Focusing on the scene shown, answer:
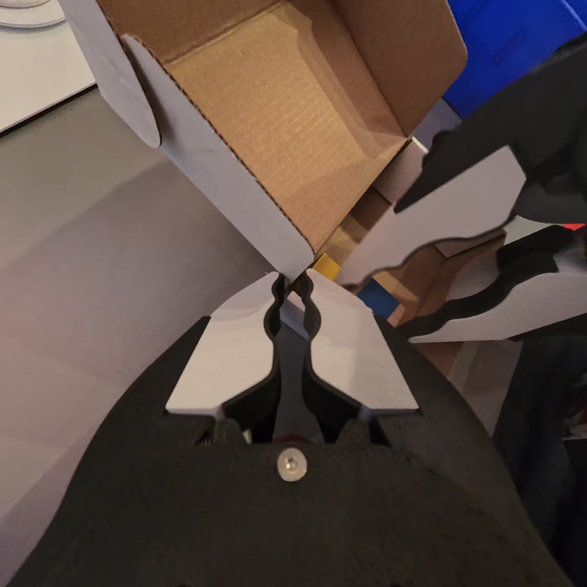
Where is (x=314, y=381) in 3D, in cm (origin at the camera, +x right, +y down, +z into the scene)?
(0.6, 2.5, 7.0)

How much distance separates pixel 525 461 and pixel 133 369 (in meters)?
0.306

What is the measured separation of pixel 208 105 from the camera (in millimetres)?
107

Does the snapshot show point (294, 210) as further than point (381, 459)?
Yes

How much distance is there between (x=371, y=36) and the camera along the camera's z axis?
0.147 metres

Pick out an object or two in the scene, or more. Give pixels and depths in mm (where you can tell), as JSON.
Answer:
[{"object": "blue bin", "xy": [508, 47], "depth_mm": 233}, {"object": "yellow cube", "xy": [327, 270]}, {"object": "blue cube", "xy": [378, 300], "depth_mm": 156}, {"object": "white mat", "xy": [31, 63], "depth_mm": 158}, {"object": "white mailer box", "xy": [222, 178], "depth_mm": 89}, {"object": "grey table", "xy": [95, 254], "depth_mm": 150}]

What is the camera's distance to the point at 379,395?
6.6 centimetres

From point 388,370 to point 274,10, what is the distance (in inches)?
6.96

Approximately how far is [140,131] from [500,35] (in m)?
0.339

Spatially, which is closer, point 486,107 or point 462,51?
point 486,107

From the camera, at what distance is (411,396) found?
66 mm

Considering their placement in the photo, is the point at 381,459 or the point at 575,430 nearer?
the point at 381,459

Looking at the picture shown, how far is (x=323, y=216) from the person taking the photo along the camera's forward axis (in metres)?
0.139

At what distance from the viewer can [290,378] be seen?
0.556ft

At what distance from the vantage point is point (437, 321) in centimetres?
13.5

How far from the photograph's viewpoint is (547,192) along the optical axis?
8.4 cm

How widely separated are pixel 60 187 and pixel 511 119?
0.224 meters

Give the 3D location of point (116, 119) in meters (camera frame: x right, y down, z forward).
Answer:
(-0.123, -0.121, 0.171)
